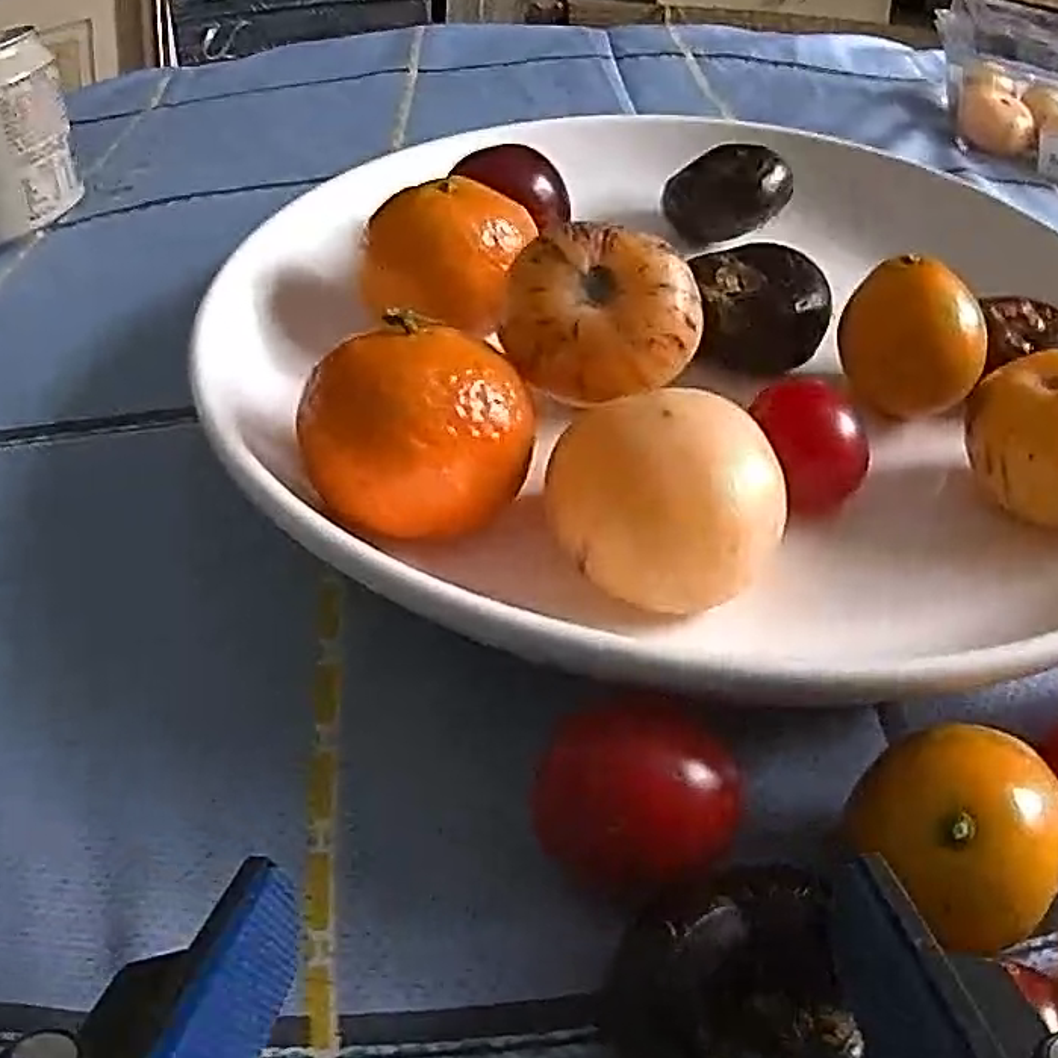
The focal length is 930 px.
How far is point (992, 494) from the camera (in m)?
0.191
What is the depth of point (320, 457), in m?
0.166
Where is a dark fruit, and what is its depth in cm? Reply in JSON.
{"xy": [769, 298], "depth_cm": 22.3}
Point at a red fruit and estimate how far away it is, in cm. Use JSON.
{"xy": [634, 804], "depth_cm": 13.4}
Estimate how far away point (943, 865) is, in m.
0.121
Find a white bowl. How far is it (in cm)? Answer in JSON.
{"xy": [904, 592], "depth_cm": 18.3}
